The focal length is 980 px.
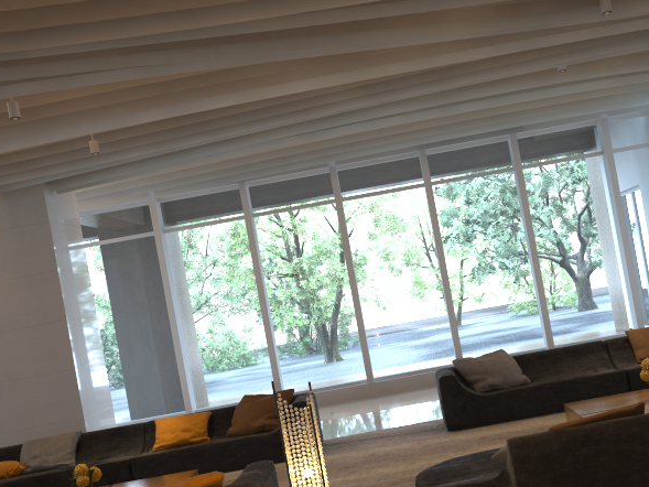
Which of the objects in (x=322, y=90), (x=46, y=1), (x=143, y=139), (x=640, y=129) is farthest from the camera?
(x=640, y=129)

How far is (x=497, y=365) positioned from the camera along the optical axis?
33.5 feet

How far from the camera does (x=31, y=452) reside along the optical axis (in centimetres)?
1042

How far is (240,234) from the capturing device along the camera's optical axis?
591 inches

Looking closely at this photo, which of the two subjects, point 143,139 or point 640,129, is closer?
point 143,139

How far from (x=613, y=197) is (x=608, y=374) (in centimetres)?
546

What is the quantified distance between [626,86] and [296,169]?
15.9ft

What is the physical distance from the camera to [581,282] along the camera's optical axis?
14603 mm

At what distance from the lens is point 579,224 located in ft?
48.0

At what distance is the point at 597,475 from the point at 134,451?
6.24 m

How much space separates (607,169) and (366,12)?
8426 mm

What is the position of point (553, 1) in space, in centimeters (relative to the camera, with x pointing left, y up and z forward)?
(-190, 201, 808)

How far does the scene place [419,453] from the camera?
349 inches

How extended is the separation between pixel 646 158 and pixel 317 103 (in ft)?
21.4

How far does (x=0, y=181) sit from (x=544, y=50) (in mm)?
6268

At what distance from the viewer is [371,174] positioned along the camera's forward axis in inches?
587

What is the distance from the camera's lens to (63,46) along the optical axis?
6.76 meters

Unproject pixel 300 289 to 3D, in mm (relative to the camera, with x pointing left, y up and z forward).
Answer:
(364, -698, 14901)

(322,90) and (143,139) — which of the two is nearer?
(322,90)

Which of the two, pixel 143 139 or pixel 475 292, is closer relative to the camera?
pixel 143 139

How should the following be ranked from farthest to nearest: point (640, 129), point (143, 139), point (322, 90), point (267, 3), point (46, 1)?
point (640, 129) > point (143, 139) > point (322, 90) > point (267, 3) > point (46, 1)

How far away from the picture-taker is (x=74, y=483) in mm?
8074

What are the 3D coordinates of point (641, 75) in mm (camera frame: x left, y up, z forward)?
(-3895, 2065, 11847)
